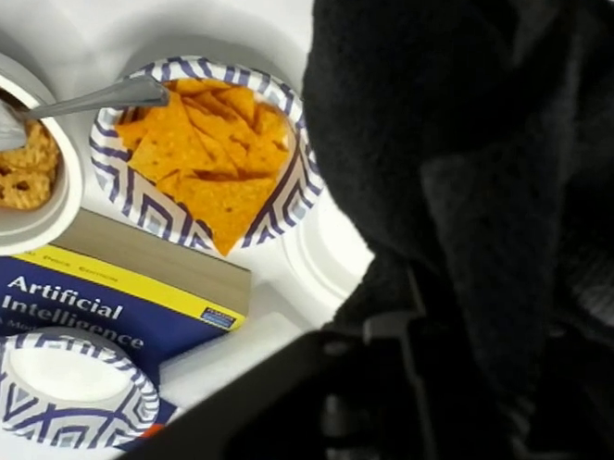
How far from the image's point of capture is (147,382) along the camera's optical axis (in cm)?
53.2

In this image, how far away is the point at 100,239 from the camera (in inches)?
19.79

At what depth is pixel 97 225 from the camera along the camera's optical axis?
0.51 metres

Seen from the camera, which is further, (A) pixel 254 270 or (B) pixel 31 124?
(A) pixel 254 270

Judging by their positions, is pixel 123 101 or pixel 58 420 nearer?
pixel 123 101

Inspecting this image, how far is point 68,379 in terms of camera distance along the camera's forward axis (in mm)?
579

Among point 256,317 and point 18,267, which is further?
point 256,317

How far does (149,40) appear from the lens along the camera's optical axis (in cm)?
42.1

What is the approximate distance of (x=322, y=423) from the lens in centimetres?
11.7

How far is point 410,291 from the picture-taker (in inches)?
5.58

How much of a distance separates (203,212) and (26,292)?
155 mm

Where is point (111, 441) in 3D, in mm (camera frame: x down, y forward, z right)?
(182, 591, -168)

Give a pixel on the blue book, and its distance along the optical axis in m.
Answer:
(126, 302), 0.521 m

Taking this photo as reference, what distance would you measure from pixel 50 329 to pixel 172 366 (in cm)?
9.8

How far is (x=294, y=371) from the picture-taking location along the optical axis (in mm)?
113

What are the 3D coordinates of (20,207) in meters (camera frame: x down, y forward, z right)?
(-0.015, 0.459, -0.191)

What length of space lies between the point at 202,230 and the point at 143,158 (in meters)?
0.07

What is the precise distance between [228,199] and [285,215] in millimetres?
41
